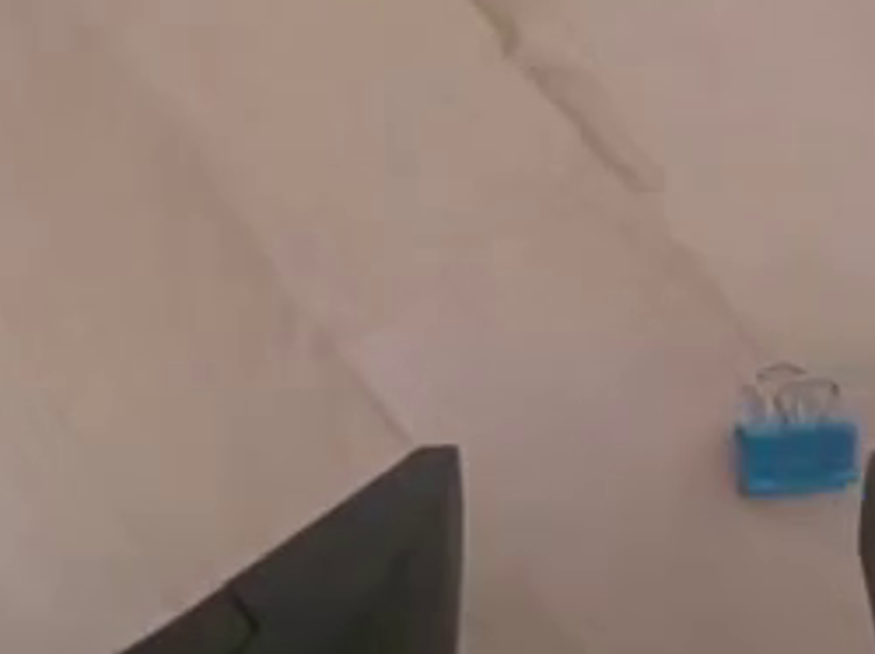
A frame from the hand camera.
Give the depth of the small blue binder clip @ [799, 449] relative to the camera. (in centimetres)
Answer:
~15.5 centimetres
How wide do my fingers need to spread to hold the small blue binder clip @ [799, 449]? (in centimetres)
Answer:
~1.7 centimetres
